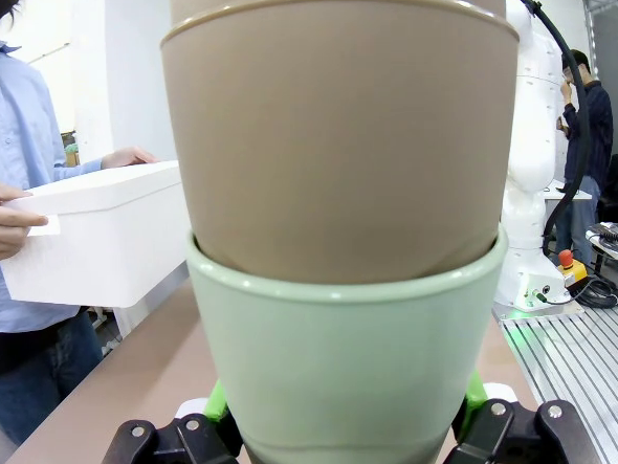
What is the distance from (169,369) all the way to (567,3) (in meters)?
4.514

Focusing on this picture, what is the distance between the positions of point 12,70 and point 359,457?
753mm

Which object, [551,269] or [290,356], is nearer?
[290,356]

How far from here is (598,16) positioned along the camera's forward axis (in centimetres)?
269.8

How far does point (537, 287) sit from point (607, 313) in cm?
22.0

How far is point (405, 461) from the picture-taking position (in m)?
0.082

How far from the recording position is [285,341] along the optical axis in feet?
0.211

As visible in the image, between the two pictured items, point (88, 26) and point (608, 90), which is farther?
point (608, 90)

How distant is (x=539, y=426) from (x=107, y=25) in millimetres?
2210

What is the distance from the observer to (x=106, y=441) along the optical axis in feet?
1.131

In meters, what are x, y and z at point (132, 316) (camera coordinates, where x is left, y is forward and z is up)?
(1.058, 2.071, -0.502)

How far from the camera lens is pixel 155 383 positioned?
0.455 m

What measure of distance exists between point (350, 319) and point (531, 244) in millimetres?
889

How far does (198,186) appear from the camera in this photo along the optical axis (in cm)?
6.4

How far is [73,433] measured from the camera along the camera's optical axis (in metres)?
0.351

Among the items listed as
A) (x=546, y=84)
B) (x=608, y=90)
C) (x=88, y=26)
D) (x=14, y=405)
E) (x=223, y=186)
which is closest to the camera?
(x=223, y=186)

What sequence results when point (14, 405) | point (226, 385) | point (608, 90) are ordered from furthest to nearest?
point (608, 90)
point (14, 405)
point (226, 385)

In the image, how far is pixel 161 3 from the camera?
211.4 cm

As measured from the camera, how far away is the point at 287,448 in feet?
0.262

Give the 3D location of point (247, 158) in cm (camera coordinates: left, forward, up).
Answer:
(0.9, 5.6, 1.1)

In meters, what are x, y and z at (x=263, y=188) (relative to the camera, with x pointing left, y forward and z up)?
(0.007, 0.057, 0.007)

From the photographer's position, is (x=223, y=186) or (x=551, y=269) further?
(x=551, y=269)
